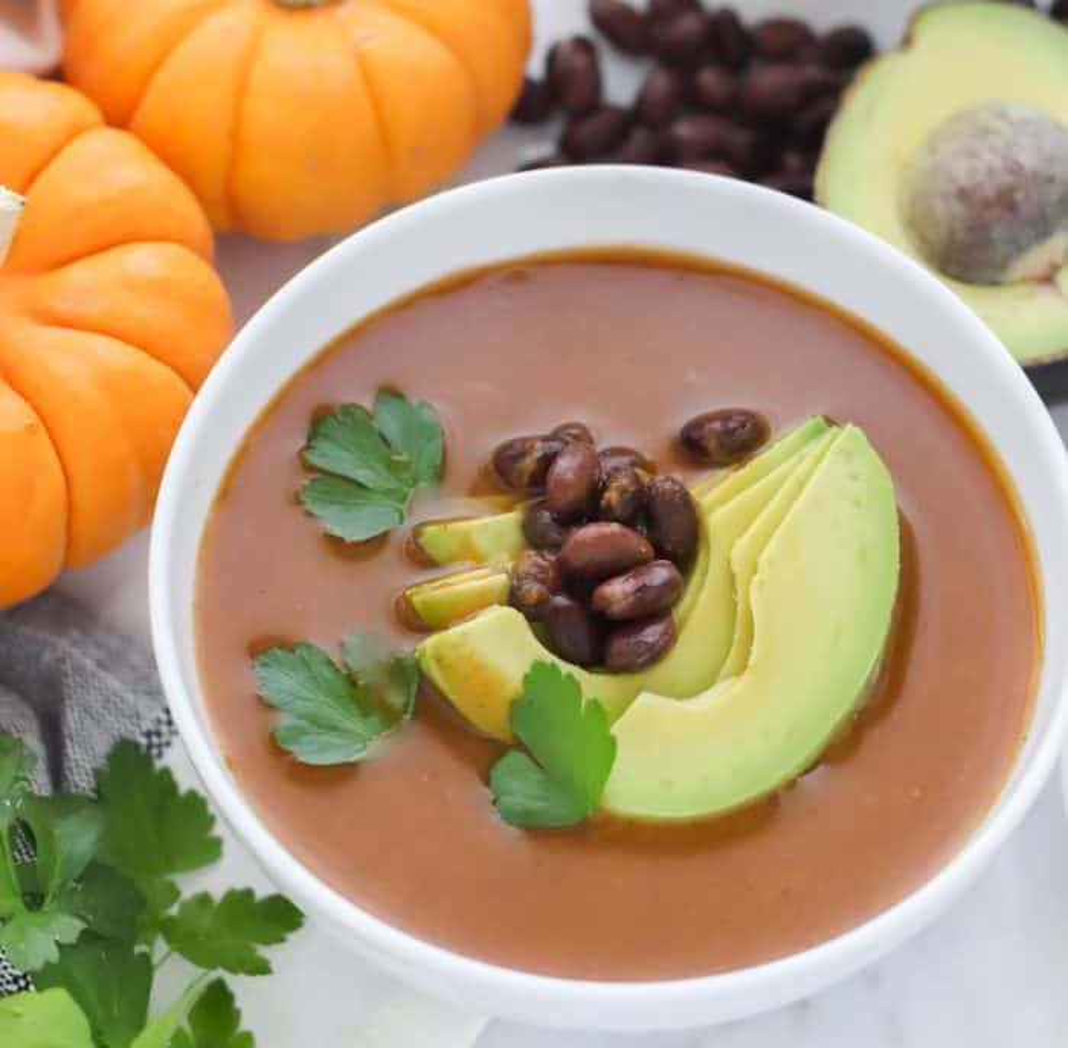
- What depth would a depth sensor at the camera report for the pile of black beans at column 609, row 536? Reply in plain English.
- I'd say 47.8 cm.
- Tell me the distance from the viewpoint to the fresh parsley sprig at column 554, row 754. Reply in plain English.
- It's 44.8 cm away.
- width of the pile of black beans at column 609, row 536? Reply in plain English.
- That'd be about 3.5 cm.
